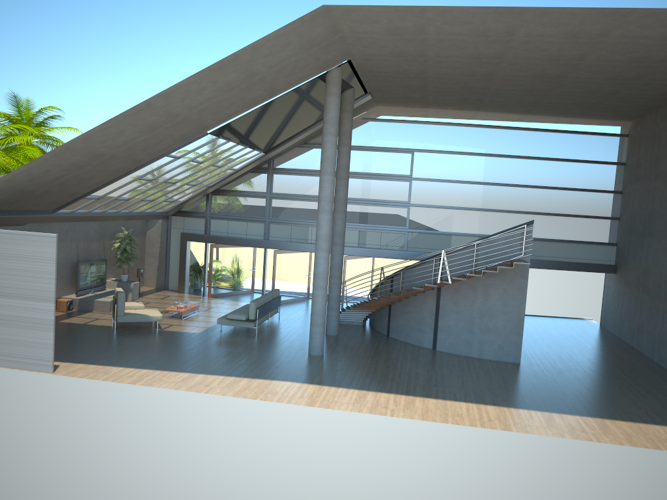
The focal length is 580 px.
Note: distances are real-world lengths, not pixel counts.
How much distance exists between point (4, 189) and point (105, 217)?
5586 mm

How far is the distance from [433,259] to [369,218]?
6320 mm

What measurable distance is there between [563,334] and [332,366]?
934cm

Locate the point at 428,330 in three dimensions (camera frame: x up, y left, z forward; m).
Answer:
(-2.16, -2.55, 15.54)

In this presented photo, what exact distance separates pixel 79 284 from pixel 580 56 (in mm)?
15044

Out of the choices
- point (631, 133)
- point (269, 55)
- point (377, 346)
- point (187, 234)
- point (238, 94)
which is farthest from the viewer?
point (187, 234)

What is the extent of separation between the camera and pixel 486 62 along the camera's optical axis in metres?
13.1

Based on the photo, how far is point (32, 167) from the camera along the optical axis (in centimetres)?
1146

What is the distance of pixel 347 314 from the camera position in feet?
57.3

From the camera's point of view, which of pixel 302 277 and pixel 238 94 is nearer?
pixel 238 94

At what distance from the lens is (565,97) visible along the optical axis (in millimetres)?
16212

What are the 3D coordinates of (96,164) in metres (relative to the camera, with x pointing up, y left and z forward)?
(1.92, 5.31, 12.96)

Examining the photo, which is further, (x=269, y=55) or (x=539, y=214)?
(x=539, y=214)

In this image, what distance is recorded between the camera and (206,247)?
21.5 metres

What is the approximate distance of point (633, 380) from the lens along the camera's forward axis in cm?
1373

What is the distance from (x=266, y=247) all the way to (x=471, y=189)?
7433mm

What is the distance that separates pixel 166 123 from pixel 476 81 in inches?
313

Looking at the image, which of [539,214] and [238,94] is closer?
[238,94]

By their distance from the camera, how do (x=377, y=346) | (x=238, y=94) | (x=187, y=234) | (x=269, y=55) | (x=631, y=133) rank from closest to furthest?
(x=269, y=55) → (x=238, y=94) → (x=377, y=346) → (x=631, y=133) → (x=187, y=234)

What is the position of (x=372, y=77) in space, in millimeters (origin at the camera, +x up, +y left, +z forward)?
(4580, -1026, 15296)

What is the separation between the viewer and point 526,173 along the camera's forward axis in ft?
64.6

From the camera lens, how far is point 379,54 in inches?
511

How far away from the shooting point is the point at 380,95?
17.7m
